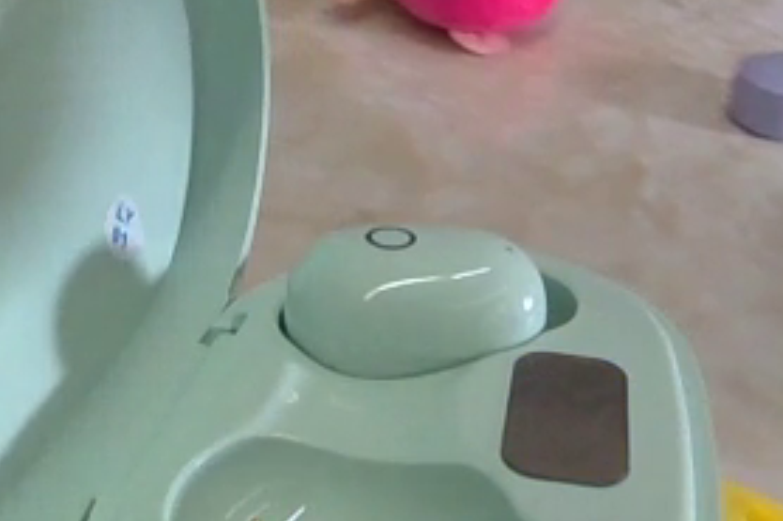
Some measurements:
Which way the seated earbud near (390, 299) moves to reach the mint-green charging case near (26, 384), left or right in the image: left.
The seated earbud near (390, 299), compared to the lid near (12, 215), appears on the right side in the image.
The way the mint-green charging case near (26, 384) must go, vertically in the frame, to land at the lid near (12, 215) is up.
